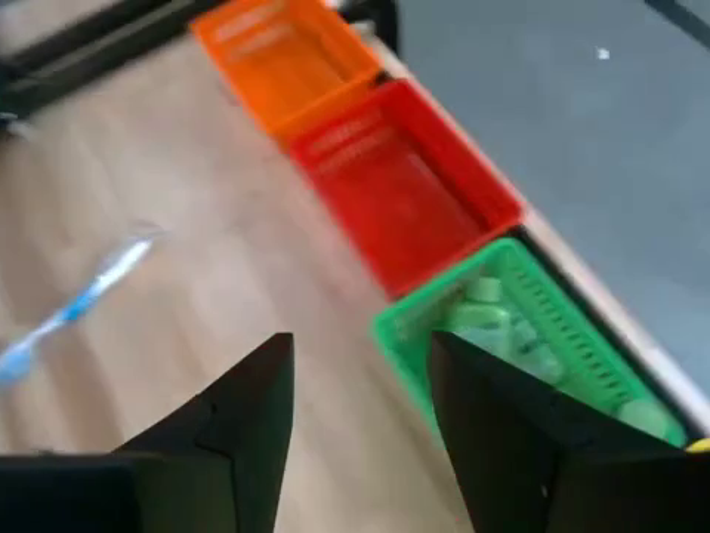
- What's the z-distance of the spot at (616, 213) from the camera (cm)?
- 130.9 centimeters
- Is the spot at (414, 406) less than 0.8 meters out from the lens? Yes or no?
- yes
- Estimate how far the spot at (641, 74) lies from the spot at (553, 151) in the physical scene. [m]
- 0.392 meters
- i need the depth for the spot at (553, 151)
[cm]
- 139.5 centimeters
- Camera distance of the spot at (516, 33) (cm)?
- 157.9 centimeters
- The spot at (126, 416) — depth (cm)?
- 35.0 centimeters
